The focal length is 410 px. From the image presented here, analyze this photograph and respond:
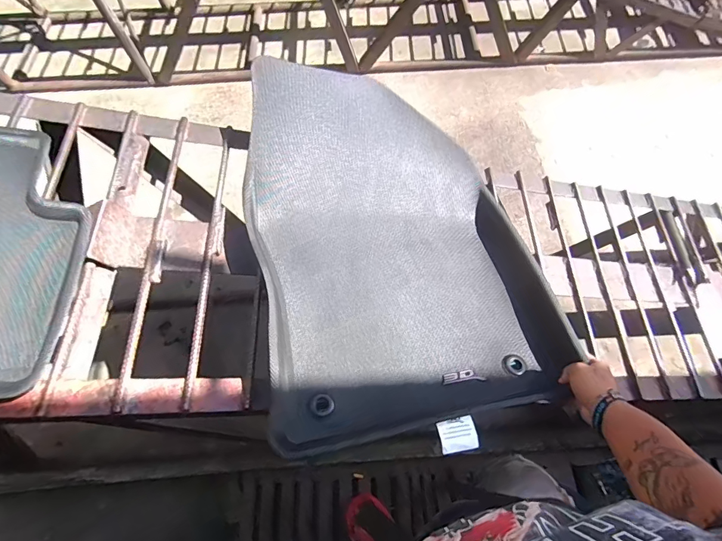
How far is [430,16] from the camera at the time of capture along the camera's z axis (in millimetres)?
2316

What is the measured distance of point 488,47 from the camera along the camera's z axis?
2158 millimetres

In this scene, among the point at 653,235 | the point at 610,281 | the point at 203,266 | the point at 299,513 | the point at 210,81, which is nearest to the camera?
the point at 203,266

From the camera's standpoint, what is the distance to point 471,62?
214.4cm

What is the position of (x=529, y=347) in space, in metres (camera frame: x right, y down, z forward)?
(0.317, 0.144, 0.753)

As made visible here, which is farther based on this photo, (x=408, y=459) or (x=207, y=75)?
(x=207, y=75)

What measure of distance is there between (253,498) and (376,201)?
1.03 meters

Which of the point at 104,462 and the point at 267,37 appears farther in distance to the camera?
the point at 267,37

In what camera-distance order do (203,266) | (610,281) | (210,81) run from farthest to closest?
(210,81) > (610,281) > (203,266)

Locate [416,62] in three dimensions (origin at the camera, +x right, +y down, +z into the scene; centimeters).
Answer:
(29.2, -107.3, 211.8)

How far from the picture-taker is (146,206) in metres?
0.93

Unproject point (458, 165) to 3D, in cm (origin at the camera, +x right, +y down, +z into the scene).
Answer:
(22.3, -23.7, 92.1)

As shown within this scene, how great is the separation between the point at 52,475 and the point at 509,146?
2.09 m

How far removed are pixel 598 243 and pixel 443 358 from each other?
0.61m

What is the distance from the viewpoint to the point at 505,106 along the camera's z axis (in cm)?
195.8

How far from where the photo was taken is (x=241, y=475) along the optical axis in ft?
4.36

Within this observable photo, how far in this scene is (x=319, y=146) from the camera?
835mm

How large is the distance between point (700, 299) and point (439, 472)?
0.90 m

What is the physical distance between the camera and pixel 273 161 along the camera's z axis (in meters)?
0.79

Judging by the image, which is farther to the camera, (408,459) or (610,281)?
(408,459)

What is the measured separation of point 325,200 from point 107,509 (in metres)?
1.24

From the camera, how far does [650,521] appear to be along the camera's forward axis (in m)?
0.25

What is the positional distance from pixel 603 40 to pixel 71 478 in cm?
291.6
